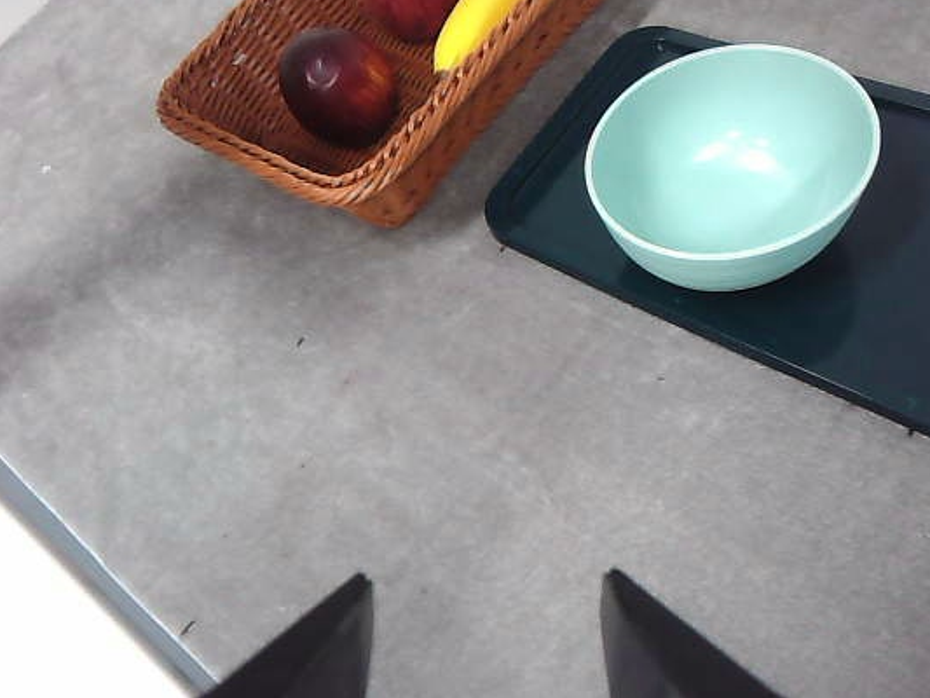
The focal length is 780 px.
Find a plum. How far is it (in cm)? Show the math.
Position in the image: (339, 84)
Edge pixels: (308, 131), (366, 42)
Span in the image = √((366 - 308)² + (131 - 42)²) = 106 px
True span ≈ 5.9 cm
Distance from the camera = focal length × true span / span in the image = 780 × 5.9 / 106 = 43.4 cm
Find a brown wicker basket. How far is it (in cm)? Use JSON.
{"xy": [262, 124], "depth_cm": 51.4}
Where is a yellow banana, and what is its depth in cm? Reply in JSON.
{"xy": [478, 20], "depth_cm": 43.3}
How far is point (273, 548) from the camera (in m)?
0.38
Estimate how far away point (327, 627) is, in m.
0.10
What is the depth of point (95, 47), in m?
0.64
